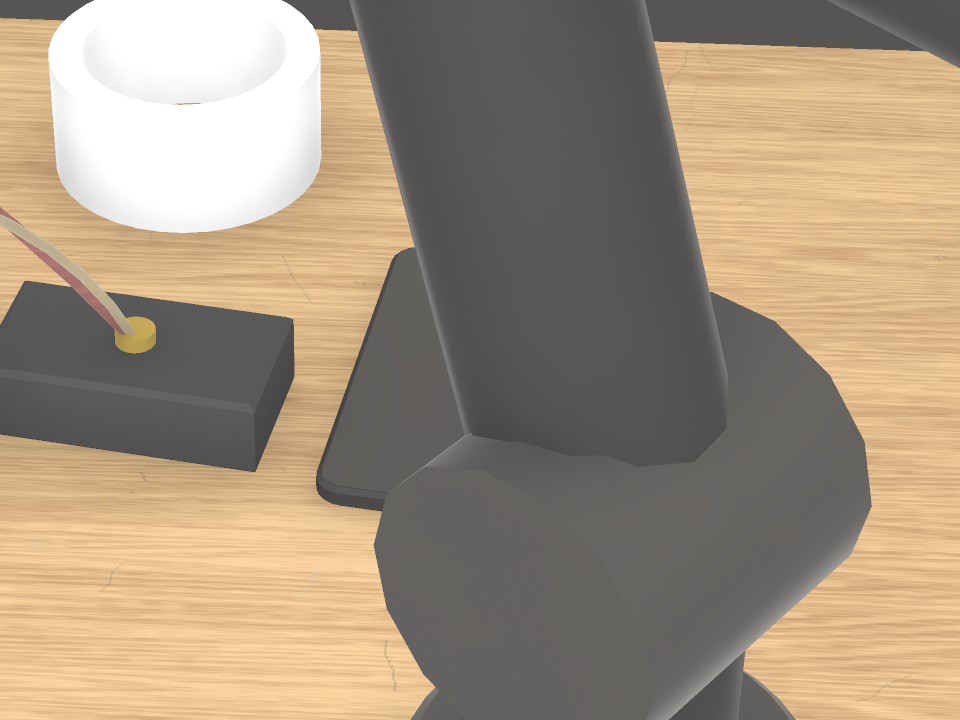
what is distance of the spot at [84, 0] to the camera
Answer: Roughly 2456 mm from the viewpoint.
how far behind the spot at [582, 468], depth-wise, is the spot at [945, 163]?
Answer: Roughly 414 mm.
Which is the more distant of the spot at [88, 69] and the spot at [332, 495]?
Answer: The spot at [88, 69].
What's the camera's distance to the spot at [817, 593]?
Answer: Approximately 961 mm.
